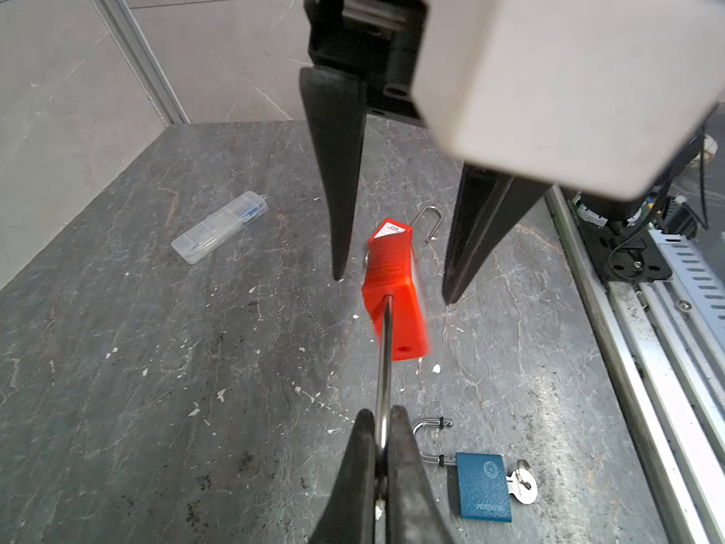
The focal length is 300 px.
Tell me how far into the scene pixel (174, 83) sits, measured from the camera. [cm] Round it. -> Around 65 cm.
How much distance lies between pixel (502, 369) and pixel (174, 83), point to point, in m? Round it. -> Around 0.79 m.
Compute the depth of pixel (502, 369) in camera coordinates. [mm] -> Around 275 mm.
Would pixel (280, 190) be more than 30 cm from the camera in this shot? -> Yes.
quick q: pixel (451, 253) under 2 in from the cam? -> No.
